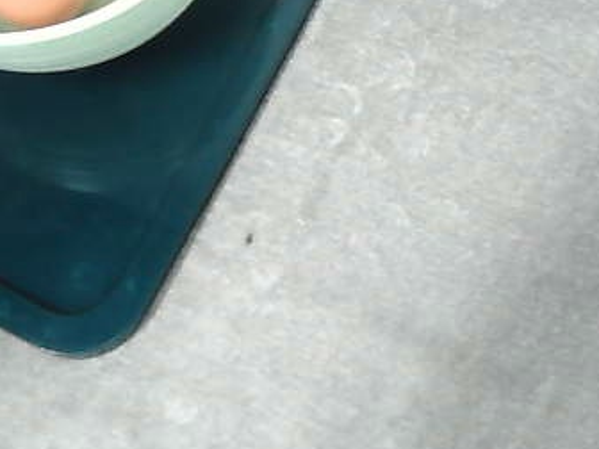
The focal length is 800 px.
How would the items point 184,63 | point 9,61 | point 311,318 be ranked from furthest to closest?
1. point 184,63
2. point 311,318
3. point 9,61

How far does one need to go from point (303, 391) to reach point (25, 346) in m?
0.090

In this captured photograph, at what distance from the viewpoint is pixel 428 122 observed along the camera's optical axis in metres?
0.271

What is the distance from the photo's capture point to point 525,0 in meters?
0.282

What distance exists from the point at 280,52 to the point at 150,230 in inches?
2.88

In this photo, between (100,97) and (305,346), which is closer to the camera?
(305,346)

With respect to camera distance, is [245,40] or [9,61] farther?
[245,40]

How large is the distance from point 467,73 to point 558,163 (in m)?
0.041

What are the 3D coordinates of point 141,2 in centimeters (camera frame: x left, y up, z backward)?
(4.2, 5.9, -22.0)

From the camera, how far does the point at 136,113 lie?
0.270m

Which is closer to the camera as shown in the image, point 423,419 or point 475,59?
point 423,419

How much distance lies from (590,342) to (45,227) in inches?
6.89

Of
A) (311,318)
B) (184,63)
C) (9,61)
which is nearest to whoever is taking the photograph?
(9,61)

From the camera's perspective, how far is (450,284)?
0.256 m

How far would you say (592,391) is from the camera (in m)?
0.247

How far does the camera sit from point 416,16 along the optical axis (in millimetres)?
282

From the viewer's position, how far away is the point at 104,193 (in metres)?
0.262

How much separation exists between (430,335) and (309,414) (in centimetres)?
4.5

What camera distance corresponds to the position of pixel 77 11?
263mm

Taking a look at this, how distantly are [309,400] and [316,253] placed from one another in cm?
4.7

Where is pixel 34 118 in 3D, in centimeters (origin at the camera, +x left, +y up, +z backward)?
(8.9, 3.6, -27.0)

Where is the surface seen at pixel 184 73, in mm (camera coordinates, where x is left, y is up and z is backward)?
(39, 50, -273)

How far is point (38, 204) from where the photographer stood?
26.1 cm
